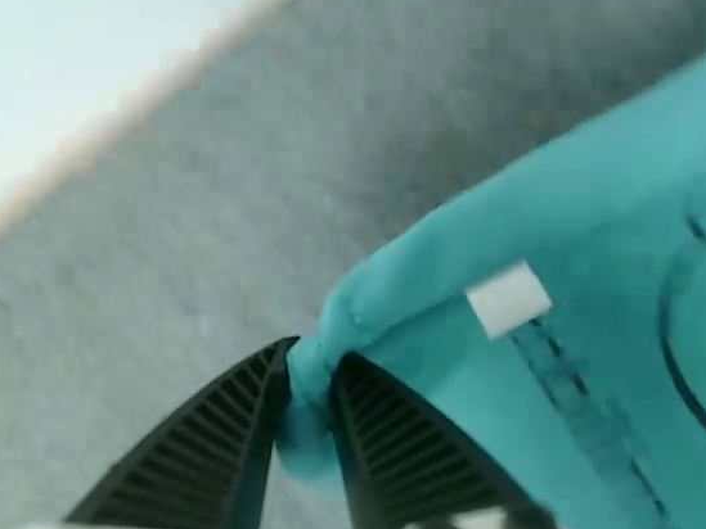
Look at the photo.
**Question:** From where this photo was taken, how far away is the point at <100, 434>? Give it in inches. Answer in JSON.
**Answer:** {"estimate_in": 10}

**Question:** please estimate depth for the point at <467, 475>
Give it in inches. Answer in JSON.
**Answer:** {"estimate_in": 3}

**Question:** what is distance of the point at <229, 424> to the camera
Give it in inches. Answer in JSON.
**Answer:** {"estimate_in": 4}

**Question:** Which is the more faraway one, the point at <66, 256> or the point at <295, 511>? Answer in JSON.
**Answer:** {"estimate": "point at <66, 256>"}

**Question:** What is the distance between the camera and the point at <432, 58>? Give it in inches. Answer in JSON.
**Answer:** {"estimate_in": 9}

